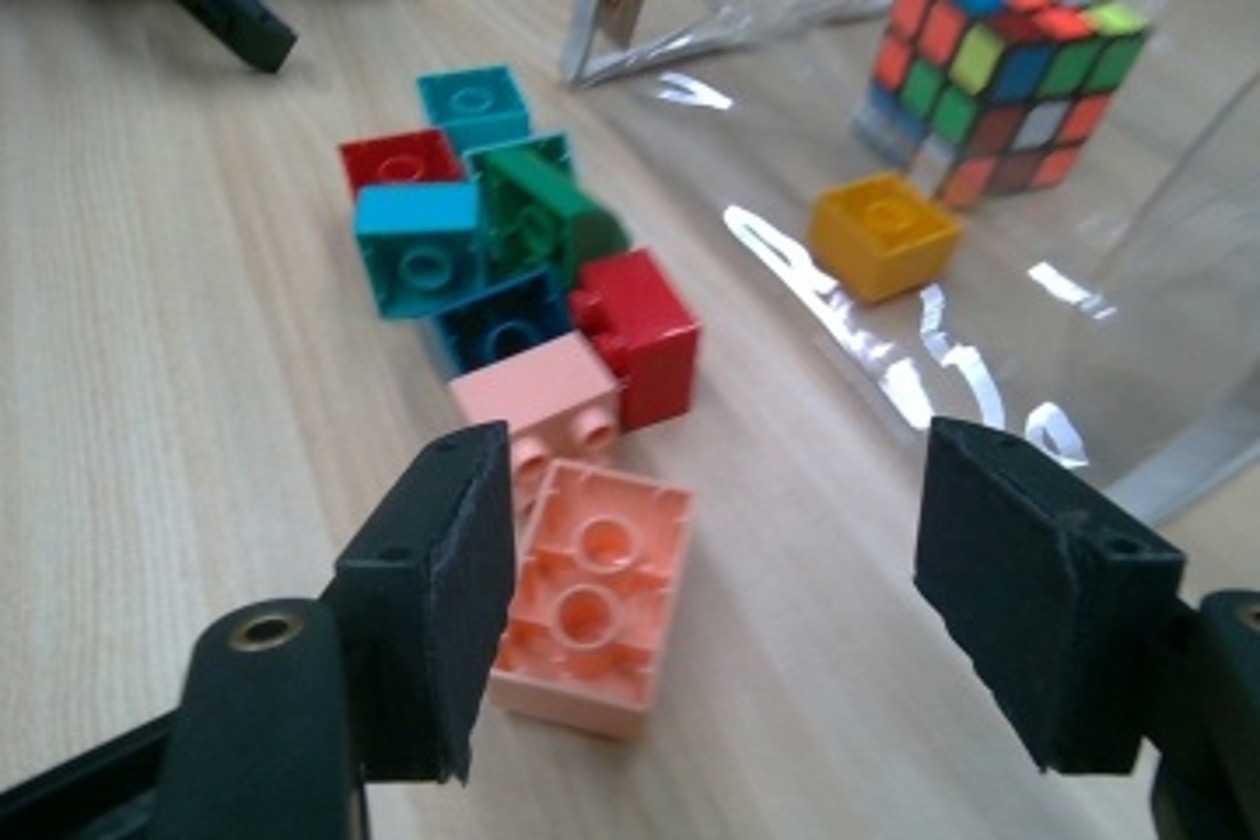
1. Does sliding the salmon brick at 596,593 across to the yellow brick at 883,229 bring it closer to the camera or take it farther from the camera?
farther
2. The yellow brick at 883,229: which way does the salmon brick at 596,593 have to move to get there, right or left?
right
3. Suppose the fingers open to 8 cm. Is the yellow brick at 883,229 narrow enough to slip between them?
yes
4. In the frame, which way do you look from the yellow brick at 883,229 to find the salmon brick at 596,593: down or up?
down
